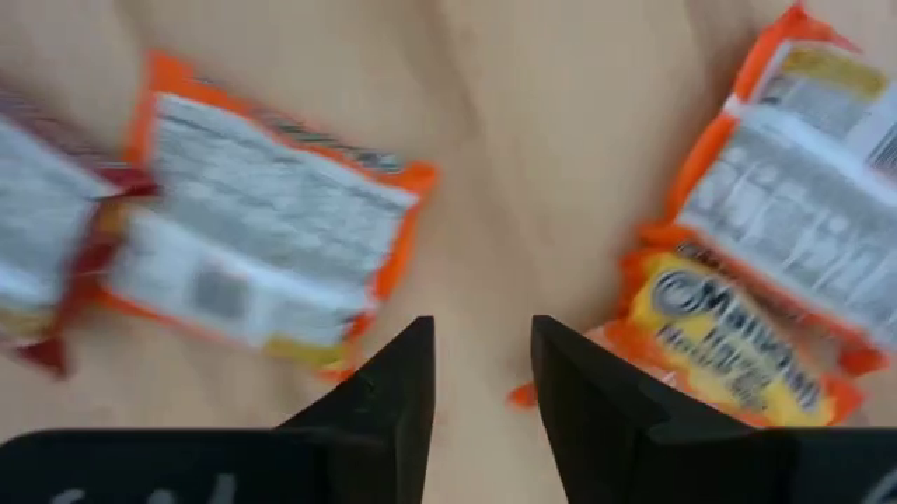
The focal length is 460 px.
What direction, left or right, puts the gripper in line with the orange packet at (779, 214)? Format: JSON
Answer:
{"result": "right"}
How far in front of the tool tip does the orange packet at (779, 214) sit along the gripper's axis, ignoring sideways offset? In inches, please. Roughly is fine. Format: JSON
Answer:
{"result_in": 4}
